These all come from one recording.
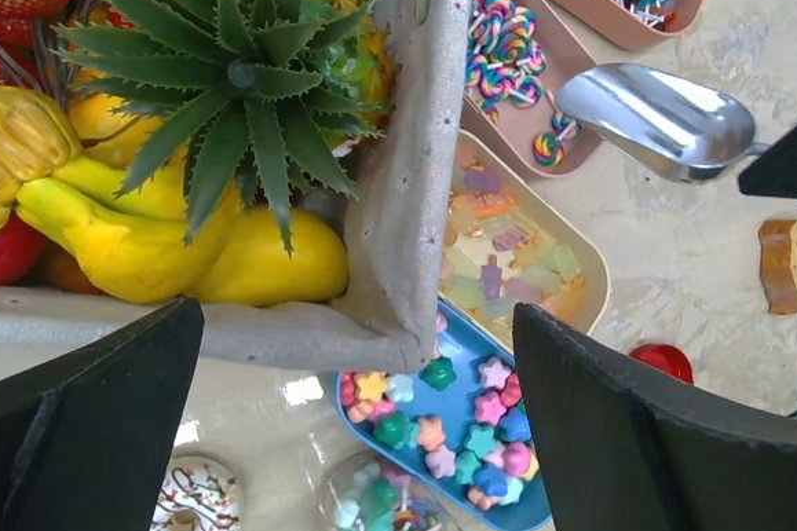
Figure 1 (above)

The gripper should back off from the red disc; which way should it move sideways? Left
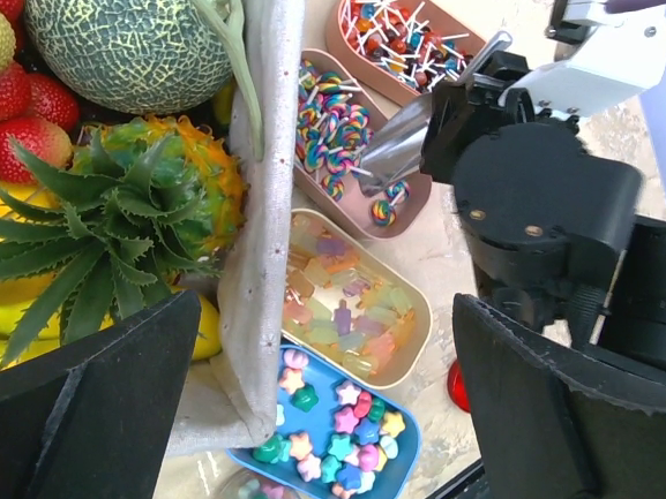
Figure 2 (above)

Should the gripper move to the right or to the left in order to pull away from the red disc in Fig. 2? Left
